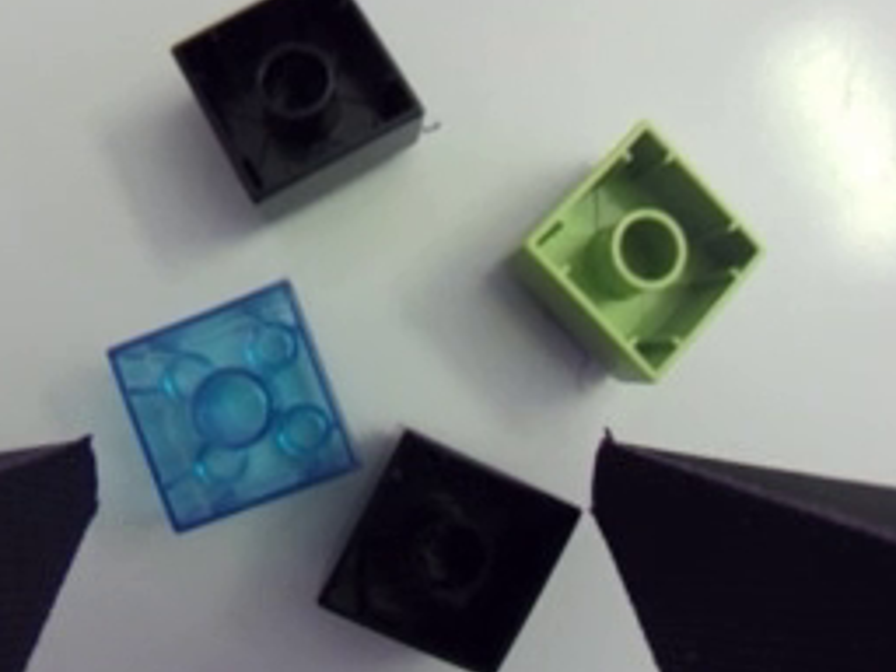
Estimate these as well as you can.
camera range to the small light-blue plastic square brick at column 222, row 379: 122 millimeters
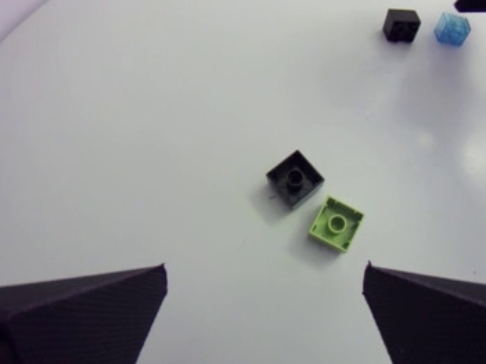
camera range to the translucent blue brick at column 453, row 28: 253 millimeters
